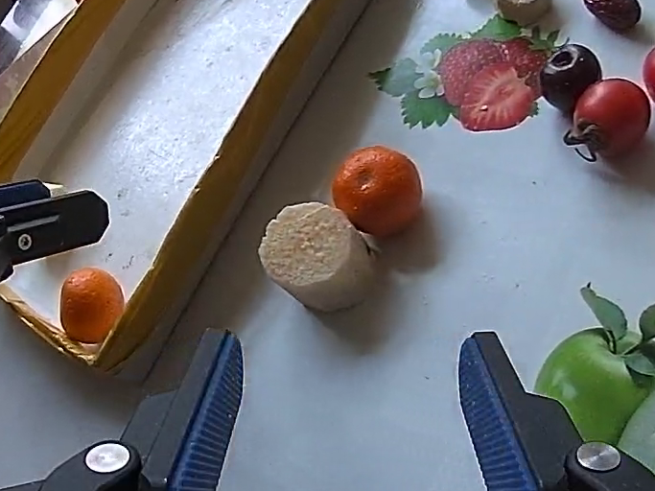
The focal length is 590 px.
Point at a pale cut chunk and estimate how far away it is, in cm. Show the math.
Pixel: (315, 253)
Opposite edges: (277, 216), (360, 299)
Apparent size = sqrt((360 - 277)**2 + (299 - 216)**2) = 117 px
True size ~ 4.6 cm
Distance = focal length * true size / apparent size = 590 * 4.6 / 117 = 23.2 cm
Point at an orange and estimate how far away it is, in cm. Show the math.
Pixel: (379, 193)
Opposite edges: (346, 157), (412, 222)
Apparent size = sqrt((412 - 346)**2 + (222 - 157)**2) = 93 px
True size ~ 3.7 cm
Distance = focal length * true size / apparent size = 590 * 3.7 / 93 = 23.5 cm
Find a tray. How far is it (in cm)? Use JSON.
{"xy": [166, 93], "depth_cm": 35.4}
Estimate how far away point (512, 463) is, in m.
0.078
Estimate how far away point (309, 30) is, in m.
0.281
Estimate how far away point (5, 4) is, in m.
1.149
